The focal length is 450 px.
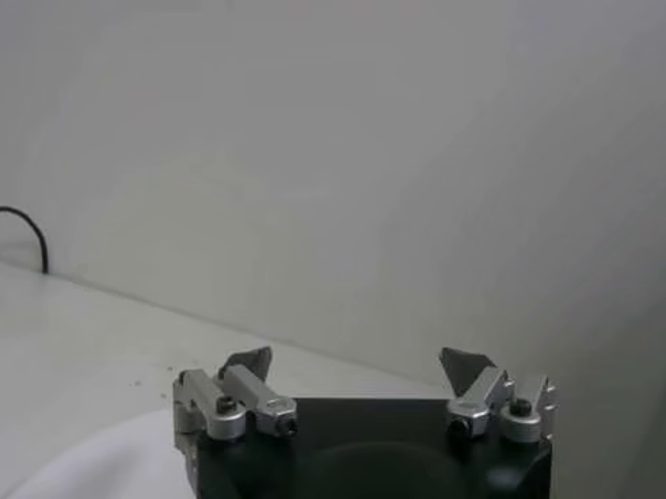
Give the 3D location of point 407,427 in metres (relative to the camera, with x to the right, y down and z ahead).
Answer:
(0.025, 0.060, 0.148)

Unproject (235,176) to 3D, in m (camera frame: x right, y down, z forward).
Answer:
(-0.126, -0.094, 0.576)

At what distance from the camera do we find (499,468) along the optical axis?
0.13 m

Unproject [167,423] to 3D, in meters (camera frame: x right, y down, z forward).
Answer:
(-0.127, 0.134, 0.341)

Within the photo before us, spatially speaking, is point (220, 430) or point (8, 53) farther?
point (8, 53)

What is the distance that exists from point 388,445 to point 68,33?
2.204 feet

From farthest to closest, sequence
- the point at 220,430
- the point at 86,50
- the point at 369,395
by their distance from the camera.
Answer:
1. the point at 86,50
2. the point at 369,395
3. the point at 220,430

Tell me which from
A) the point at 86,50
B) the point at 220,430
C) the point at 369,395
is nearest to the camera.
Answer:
the point at 220,430

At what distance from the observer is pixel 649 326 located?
1.748 feet

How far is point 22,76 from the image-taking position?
598 mm

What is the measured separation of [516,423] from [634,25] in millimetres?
543

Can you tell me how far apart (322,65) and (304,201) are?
16.7 centimetres

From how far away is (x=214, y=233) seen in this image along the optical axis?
0.59 metres

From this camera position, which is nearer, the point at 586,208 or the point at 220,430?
the point at 220,430

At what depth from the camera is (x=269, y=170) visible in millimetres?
569

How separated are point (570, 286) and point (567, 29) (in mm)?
300

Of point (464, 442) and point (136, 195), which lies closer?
point (464, 442)

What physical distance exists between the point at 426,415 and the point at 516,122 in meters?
0.46

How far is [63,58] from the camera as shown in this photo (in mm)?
588

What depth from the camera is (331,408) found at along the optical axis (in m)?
0.16

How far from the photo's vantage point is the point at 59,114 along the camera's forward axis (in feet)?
1.96

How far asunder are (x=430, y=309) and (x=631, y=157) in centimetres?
29.4

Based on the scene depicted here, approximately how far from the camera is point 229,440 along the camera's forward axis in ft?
0.45
